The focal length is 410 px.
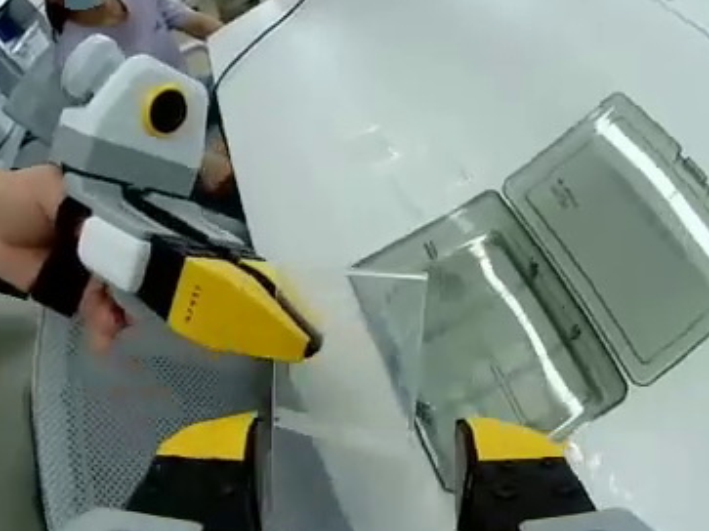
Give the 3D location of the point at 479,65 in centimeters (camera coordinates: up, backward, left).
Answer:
(21.0, -38.6, -13.4)

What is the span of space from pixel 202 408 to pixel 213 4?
10.448 feet

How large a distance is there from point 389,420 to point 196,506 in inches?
2.76

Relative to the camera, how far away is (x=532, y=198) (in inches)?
10.35

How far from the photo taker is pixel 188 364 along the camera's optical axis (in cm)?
29.1

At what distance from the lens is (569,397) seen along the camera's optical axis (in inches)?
9.21

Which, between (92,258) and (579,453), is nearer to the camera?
(92,258)

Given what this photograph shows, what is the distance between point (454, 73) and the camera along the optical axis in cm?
39.3

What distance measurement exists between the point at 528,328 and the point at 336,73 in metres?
0.366

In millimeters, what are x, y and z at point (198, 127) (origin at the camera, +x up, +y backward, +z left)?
(71, -195, 81)

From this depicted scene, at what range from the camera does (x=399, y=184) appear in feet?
1.164

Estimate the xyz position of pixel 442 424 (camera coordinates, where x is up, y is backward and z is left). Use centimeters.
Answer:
(-10.7, -25.8, -5.9)

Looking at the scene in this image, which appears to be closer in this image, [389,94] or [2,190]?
[2,190]

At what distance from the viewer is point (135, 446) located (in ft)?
0.746

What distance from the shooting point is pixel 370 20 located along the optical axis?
1.615ft

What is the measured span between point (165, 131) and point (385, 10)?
0.448 meters

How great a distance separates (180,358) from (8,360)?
0.135 m

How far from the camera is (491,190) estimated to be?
0.265 meters

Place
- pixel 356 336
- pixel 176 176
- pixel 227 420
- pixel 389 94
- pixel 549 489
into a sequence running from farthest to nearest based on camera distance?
1. pixel 389 94
2. pixel 176 176
3. pixel 356 336
4. pixel 227 420
5. pixel 549 489

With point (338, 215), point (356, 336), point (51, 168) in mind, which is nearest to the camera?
point (356, 336)

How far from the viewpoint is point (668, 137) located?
8.01 inches

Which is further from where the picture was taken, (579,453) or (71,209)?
(579,453)

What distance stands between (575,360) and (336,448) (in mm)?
175
